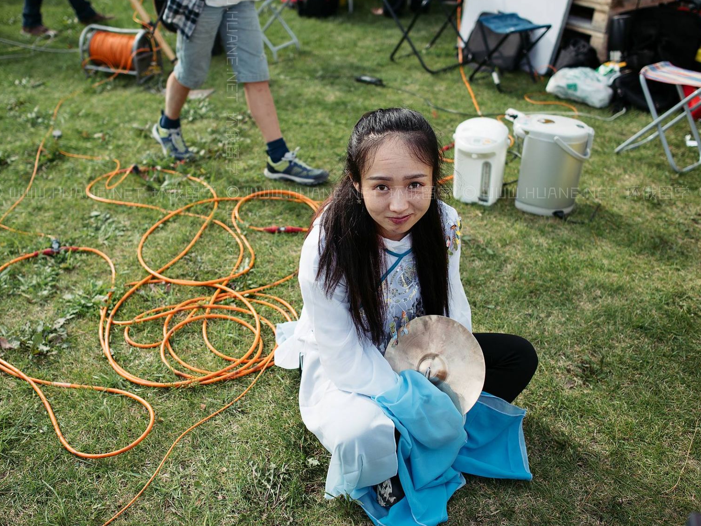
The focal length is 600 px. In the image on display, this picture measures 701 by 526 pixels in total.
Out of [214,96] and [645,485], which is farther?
[214,96]

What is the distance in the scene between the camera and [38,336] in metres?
2.67

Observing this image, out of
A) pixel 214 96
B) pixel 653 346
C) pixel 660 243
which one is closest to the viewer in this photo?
pixel 653 346

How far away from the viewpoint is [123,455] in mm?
2177

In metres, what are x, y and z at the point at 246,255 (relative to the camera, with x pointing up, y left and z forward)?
(0.04, 0.57, 3.25)

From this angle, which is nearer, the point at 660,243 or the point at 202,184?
the point at 660,243

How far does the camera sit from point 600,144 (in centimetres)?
427

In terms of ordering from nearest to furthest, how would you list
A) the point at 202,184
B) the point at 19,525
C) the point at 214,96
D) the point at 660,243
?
the point at 19,525 < the point at 660,243 < the point at 202,184 < the point at 214,96

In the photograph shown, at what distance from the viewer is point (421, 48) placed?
6.16 metres

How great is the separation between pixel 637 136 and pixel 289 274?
2.63 meters

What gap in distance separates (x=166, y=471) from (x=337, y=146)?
2785 mm

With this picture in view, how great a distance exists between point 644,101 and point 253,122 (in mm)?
3031

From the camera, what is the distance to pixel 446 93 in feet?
16.9

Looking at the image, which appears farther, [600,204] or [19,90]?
[19,90]

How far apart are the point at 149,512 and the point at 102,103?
412 cm

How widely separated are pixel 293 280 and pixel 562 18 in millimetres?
3772

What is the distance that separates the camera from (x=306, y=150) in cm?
430

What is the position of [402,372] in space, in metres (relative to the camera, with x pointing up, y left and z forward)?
(-0.35, -0.17, 1.93)

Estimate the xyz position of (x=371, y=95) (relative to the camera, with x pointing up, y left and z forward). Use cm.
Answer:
(143, -17, 514)

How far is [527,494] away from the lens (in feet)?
6.63

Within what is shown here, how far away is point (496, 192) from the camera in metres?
3.63

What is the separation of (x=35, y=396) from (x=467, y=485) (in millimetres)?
1737

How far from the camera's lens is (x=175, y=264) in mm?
3198
